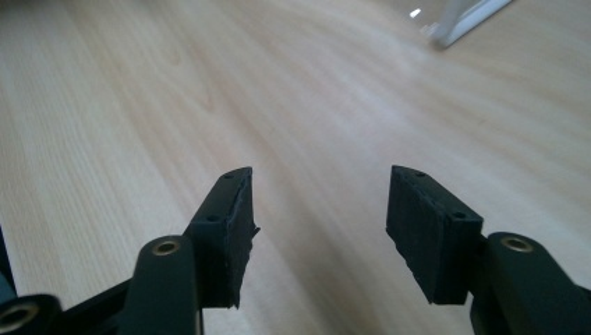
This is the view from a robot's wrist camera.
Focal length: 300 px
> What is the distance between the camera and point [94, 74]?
Estimated at 19.6 cm.
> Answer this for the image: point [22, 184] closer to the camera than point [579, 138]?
no
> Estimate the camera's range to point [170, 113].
It's 17.4 cm away.
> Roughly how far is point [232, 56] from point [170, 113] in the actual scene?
Straight line: 5.2 cm.
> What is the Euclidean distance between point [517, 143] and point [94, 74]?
Best guess: 24.8 cm.
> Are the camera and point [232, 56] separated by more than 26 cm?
no
